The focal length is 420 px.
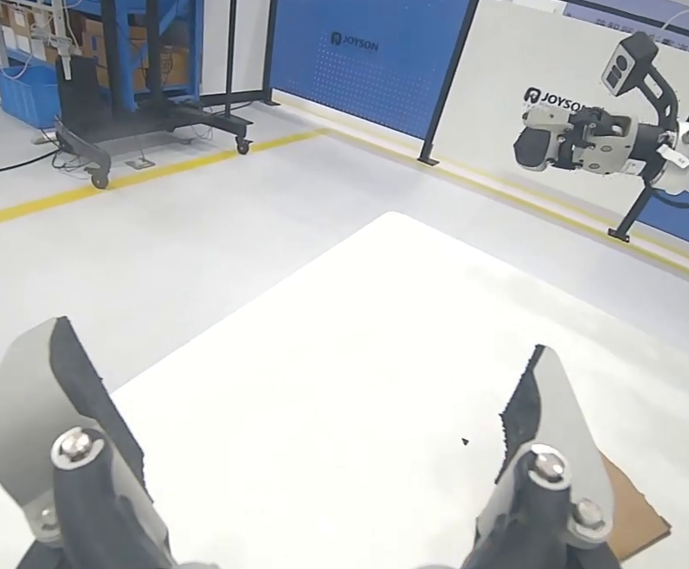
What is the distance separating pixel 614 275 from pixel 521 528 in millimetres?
2709

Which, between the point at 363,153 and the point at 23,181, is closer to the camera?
the point at 23,181

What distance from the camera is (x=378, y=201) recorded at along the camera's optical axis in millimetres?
2490

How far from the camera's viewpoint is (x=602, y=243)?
106.09 inches

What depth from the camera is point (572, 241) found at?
103.19 inches

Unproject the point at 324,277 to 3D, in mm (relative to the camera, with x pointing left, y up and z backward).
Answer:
(28, 9, -569)

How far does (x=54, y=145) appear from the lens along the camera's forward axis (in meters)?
2.175

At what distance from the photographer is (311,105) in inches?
144.81

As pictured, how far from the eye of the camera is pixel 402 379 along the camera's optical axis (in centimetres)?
45.1

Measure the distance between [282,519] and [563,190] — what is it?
3.182m

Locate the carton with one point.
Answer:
(632, 514)

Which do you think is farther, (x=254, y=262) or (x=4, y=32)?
(x=4, y=32)

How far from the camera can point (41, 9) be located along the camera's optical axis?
6.989ft

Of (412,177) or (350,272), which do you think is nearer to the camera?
(350,272)

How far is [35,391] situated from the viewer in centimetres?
7.7

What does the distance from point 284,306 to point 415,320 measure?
173mm

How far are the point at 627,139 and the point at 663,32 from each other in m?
2.660

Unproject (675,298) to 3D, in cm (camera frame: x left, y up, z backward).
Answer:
(-181.4, -7.3, -230.9)
